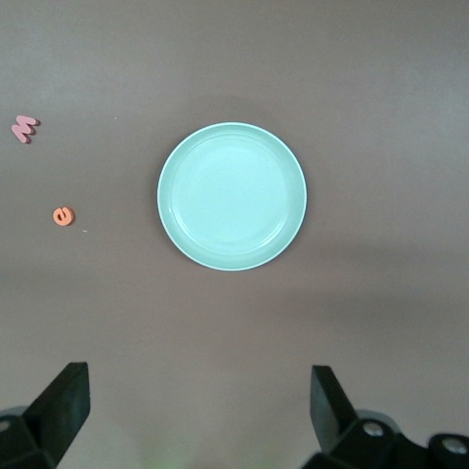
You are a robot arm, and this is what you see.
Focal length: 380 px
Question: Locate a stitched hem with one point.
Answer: not visible

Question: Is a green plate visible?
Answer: yep

